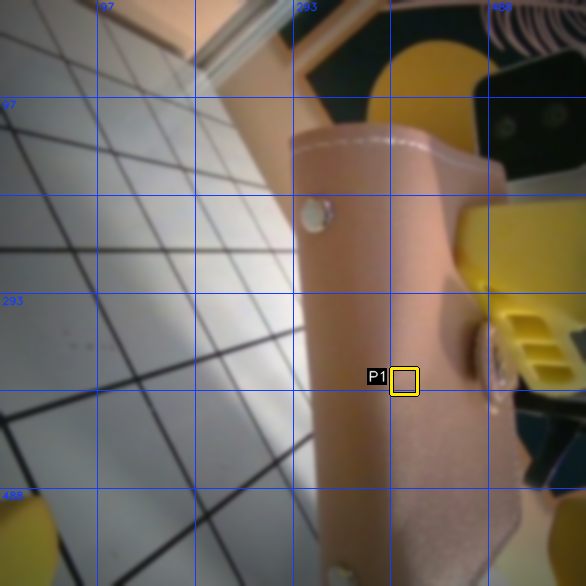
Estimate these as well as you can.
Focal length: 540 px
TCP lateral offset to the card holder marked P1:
right: 0.021 m
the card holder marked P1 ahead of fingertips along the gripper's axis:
0.025 m
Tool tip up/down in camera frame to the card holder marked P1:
up
